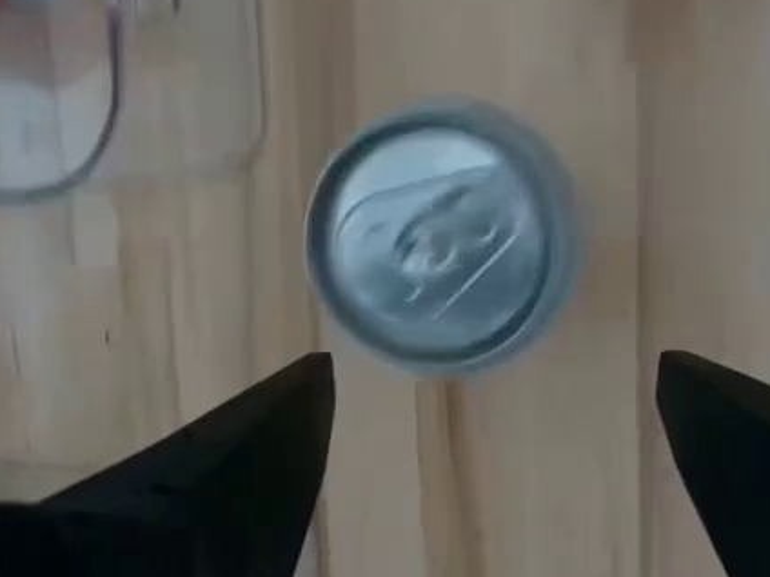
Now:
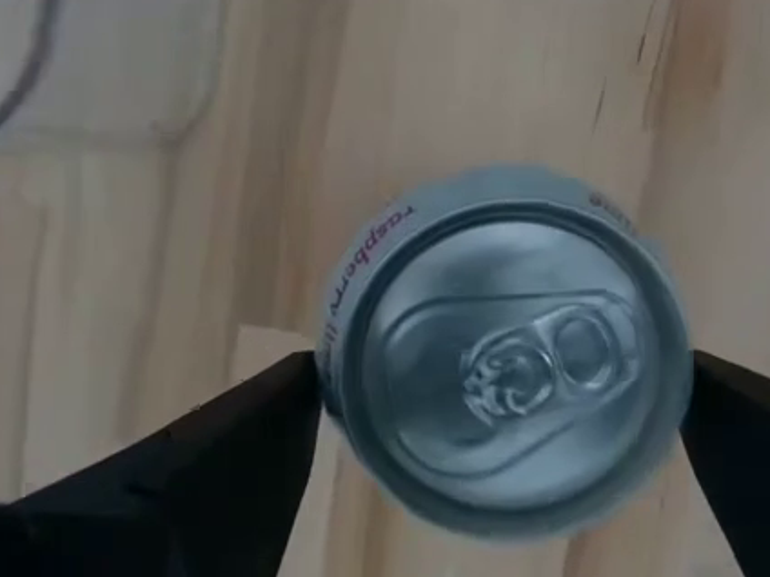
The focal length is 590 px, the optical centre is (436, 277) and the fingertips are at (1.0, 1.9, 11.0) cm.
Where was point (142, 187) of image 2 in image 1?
[230, 205]
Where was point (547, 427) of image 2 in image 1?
[459, 281]
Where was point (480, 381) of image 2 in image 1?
[407, 251]
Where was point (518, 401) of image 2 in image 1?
[435, 262]
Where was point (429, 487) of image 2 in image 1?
[390, 340]
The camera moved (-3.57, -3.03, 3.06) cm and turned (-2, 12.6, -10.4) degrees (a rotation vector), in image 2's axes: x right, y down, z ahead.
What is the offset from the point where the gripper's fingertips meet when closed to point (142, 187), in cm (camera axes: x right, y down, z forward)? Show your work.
Same point in image 1: (230, 205)
Lens distortion: small
Without the rotation = (230, 205) rotated by (2, -12.6, 10.4) degrees = (90, 122)
Shift in y = 122 - 187 = -65 px
Pixels from centre = 122 - 277 = -155 px
Depth = (focal length · move down - pixels from centre · move ahead) / shift = (590 · (-3.03) - (-155) · 3.06) / (-65) = (-1787.7 - (-474.3)) / (-65) = -1313.4 / (-65) = 20.2 cm
Right of the camera = (x - centre x) · depth / focal length = (142 - 436) · 20.2 / 590 = -10.1 cm
Down from the camera = (y - centre y) · depth / focal length = (187 - 277) · 20.2 / 590 = -3.1 cm
Offset = (right, down, depth) - fingertips = (-10.1, -3.1, 20.2) - (1.0, 1.9, 11.0) = (-11.1, -5.0, 9.2) cm
Between the fingers? no
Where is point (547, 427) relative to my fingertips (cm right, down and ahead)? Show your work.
Same point in image 1: (459, 281)
Lens distortion: small
Without the rotation = (459, 281) rotated by (2, -12.6, 10.4) degrees = (330, 253)
Shift in x = 330 - 547 = -217 px
Pixels from centre = 330 - 436 = -106 px
Depth = (focal length · move right - pixels from centre · move ahead) / shift = (590 · (-3.57) - (-106) · 3.06) / (-217) = (-2106.3 - (-324.36)) / (-217) = -1781.94 / (-217) = 8.2 cm
Right of the camera = (x - centre x) · depth / focal length = (547 - 436) · 8.2 / 590 = 1.5 cm
Down from the camera = (y - centre y) · depth / focal length = (427 - 277) · 8.2 / 590 = 2.1 cm
Offset = (right, down, depth) - fingertips = (1.5, 2.1, 8.2) - (1.0, 1.9, 11.0) = (0.5, 0.2, -2.8) cm
Between the fingers? maybe
